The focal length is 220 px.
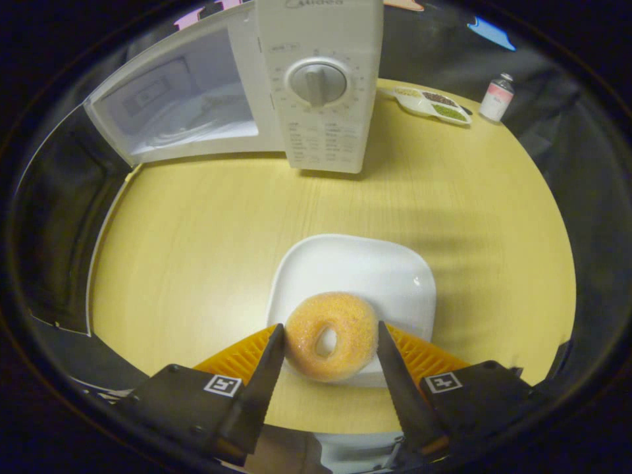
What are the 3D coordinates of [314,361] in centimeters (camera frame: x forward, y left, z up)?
(11.2, 0.2, -9.1)

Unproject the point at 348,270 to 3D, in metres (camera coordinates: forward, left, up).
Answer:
(0.178, -0.028, -0.033)

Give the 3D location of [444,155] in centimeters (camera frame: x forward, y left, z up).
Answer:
(23.6, -18.1, 13.5)

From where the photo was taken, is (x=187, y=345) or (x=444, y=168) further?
(x=444, y=168)

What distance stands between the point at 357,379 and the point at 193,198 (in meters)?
0.293

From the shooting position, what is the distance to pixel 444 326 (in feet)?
0.485

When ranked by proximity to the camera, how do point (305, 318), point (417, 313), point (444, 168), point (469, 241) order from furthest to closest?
point (444, 168), point (469, 241), point (417, 313), point (305, 318)

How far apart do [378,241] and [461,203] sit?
0.415 ft

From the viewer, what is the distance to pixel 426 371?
0.069m

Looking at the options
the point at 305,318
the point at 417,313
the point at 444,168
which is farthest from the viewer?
the point at 444,168

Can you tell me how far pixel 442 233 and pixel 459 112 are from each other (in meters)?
0.345

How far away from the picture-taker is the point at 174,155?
243mm

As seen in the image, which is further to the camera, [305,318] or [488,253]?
[488,253]

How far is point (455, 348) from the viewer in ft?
0.446

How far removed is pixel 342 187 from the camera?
0.731ft

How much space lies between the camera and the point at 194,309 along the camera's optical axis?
177 mm

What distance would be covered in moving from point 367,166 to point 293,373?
0.263 m

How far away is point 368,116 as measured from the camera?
144mm

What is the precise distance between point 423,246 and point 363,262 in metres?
0.065

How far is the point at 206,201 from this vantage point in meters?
0.233

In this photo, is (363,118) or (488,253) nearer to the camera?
(363,118)

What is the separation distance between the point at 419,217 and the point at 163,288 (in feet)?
0.992

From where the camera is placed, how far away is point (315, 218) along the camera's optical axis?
0.208 metres
